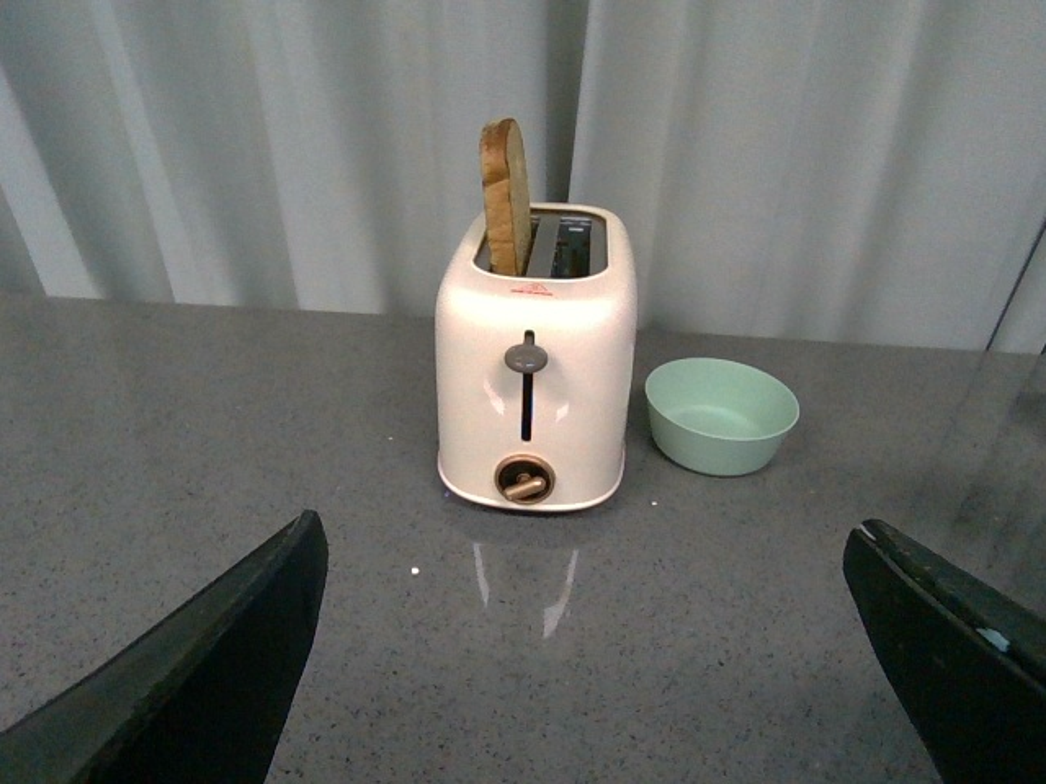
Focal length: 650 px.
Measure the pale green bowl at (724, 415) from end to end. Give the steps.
Real size ≈ 11.2 cm
Endpoints: (651, 417), (798, 417)
Size in the image = 798 − 651 = 147 px
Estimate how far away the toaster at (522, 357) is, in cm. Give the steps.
Real size ≈ 11.8 cm
Endpoints: (437, 357), (631, 357)
Size in the image = 631 − 437 = 194 px
Distance from the camera = focal length × real size / size in the image = 650 × 11.8 / 194 = 39.5 cm
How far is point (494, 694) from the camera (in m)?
0.338
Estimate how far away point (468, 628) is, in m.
0.374
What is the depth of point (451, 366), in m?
0.397
